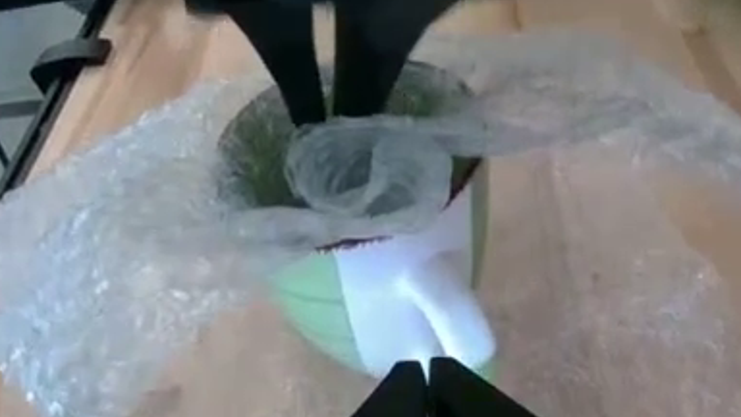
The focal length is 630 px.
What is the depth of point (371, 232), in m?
0.162
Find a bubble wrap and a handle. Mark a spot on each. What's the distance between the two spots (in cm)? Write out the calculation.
Bubble wrap: pixel (130, 246), depth ≈ 18.7 cm
Handle: pixel (431, 284), depth ≈ 17.5 cm
Offset in the image plane ≈ 9.0 cm
Depth offset = 18.7 − 17.5 = 1.2 cm
Total distance = √(offset in the image plane² + depth offset²) = √(9.0² + 1.2²) = 9.1 cm
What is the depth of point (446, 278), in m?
0.176
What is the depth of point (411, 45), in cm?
17.4
